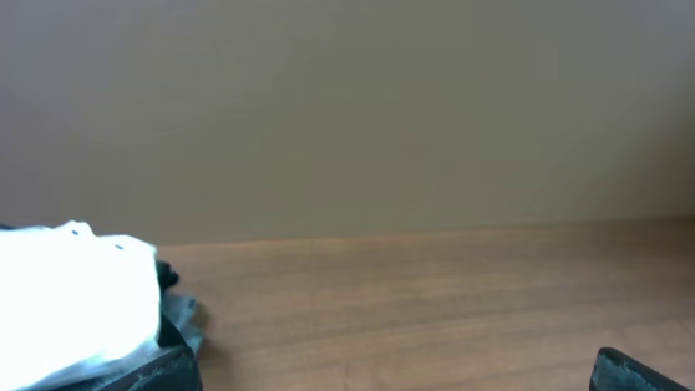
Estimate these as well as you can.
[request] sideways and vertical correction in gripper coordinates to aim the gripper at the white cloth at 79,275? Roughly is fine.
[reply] You'd move 0.26 m left and 0.11 m down.
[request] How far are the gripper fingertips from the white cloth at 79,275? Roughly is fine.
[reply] Around 0.34 m, I'd say.
